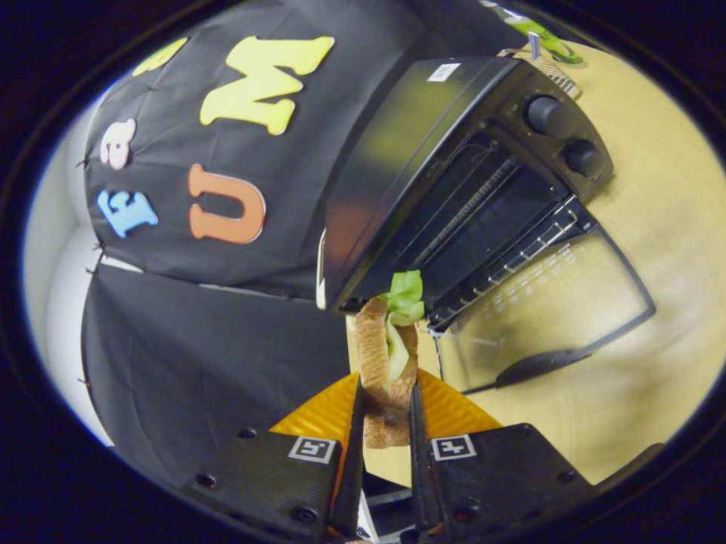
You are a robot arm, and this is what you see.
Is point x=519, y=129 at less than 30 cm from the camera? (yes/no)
yes
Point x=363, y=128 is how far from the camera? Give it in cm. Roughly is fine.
51
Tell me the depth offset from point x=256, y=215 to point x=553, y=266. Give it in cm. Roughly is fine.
-48
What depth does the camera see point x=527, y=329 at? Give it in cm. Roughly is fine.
23
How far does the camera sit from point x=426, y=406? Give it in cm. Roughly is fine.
9
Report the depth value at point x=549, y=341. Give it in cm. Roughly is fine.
20
